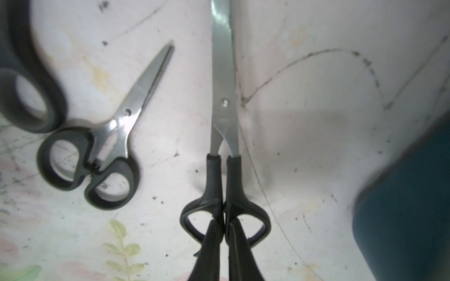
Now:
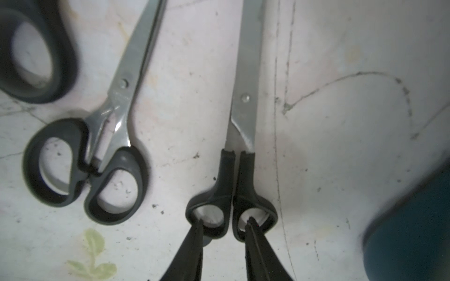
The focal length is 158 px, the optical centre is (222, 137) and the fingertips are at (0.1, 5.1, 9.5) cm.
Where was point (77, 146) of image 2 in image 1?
[84, 151]
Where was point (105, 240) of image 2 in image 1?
[126, 227]
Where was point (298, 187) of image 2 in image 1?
[274, 170]
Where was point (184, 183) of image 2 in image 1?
[172, 177]
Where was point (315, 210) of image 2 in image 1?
[296, 188]
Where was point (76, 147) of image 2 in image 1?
[83, 152]
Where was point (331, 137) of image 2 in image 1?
[295, 121]
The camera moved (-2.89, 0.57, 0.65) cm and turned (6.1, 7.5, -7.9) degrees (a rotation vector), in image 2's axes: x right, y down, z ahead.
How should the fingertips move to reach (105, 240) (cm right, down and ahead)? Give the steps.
In image 1: (126, 227)
Lens distortion: small
Without the rotation = (126, 227) rotated by (-6.1, -7.5, 7.9) degrees = (71, 244)
Disparity in x = 71 − 105 = -34 px
Pixels from centre = 71 − 222 = -151 px
Depth = (focal length × move right − pixels from centre × move ahead) / disparity = (158 × (-2.89) − (-151) × 0.65) / (-34) = (-456.62 − (-98.15)) / (-34) = -358.47 / (-34) = 10.5 cm
Right of the camera ≈ -7.8 cm
Down from the camera ≈ 6.4 cm
Offset = (right, down, depth) − fingertips = (-7.8, 6.4, 10.5) − (0.1, 5.1, 9.5) = (-7.9, 1.3, 1.0) cm
Between the fingers? no
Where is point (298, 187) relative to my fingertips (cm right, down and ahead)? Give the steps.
In image 1: (274, 170)
Lens distortion: small
Without the rotation = (274, 170) rotated by (-6.1, -7.5, 7.9) degrees = (247, 192)
Disparity in x = 247 − 298 = -51 px
Pixels from centre = 247 − 222 = 25 px
Depth = (focal length × move right − pixels from centre × move ahead) / disparity = (158 × (-2.89) − 25 × 0.65) / (-51) = (-456.62 − 16.25) / (-51) = -472.87 / (-51) = 9.3 cm
Right of the camera ≈ 4.5 cm
Down from the camera ≈ 2.7 cm
Offset = (right, down, depth) − fingertips = (4.5, 2.7, 9.3) − (0.1, 5.1, 9.5) = (4.4, -2.4, -0.2) cm
Between the fingers? no
